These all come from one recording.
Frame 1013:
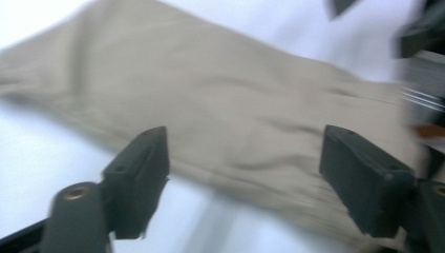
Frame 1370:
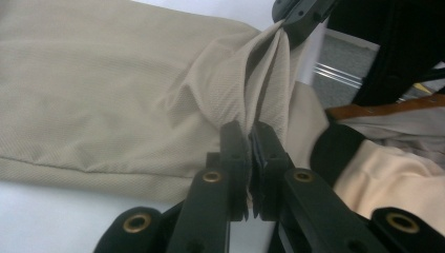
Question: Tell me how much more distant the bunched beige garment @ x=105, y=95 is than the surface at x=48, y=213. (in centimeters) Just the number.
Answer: 3.6

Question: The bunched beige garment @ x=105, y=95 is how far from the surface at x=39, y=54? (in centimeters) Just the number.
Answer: 6.4

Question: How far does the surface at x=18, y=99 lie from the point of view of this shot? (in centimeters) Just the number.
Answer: 14.7

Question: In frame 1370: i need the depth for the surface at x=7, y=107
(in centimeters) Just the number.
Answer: 14.0

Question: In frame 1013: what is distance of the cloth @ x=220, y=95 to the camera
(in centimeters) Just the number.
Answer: 20.9

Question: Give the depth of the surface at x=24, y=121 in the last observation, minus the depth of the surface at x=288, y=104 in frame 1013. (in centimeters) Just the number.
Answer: -7.3

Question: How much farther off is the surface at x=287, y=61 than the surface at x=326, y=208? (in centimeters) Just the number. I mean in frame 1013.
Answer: 8.4

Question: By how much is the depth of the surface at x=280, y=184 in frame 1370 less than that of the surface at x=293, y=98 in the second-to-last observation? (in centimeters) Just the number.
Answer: 13.7

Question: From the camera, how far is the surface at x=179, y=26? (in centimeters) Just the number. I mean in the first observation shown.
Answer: 26.9

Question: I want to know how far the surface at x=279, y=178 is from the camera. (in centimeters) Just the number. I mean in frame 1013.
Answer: 16.7

